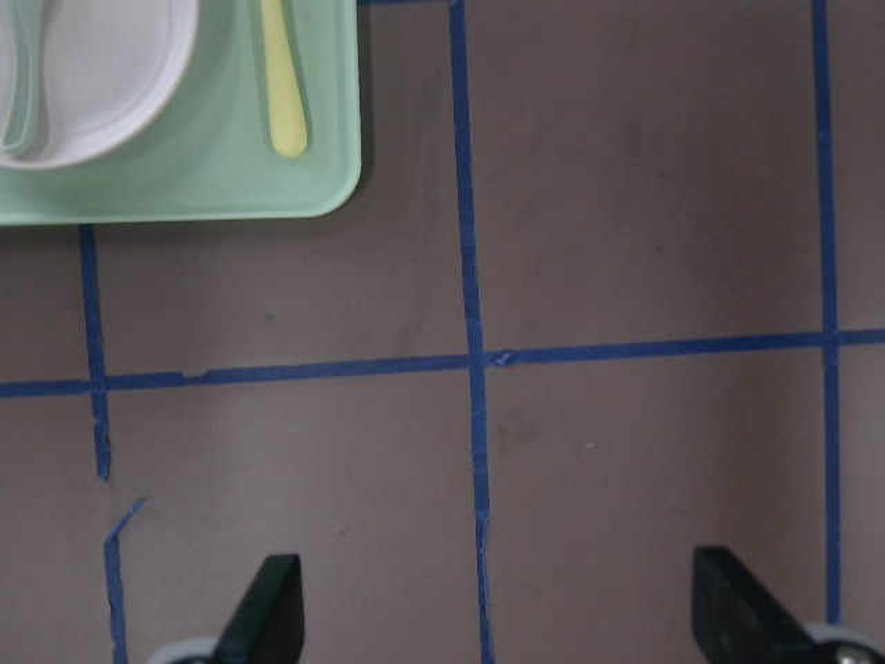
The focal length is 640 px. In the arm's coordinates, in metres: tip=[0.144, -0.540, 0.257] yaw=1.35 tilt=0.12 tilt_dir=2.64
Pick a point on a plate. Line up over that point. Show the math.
Plate: at (115, 54)
Where the gripper would land: (455, 428)
Offset right in the picture ~ -0.208 m
Offset up in the picture ~ 0.241 m
Picture right, in the arm's axes = (cos(yaw), sin(yaw)) = (cos(1.35), sin(1.35)) = (0.219, 0.976)
Picture up, in the arm's axes = (-sin(yaw), cos(yaw)) = (-0.976, 0.219)
Move = offset right * picture right + offset up * picture up = -0.208 * (0.219, 0.976) + 0.241 * (-0.976, 0.219) = (-0.281, -0.150) m
Goal = tip + move = (0.144, -0.540) + (-0.281, -0.150) = (-0.137, -0.690) m
Distance to move = sqrt((-0.281)**2 + (-0.150)**2) = 0.319 m
Already lined up (within 0.02 m)? 0.319 >= 0.02, so no
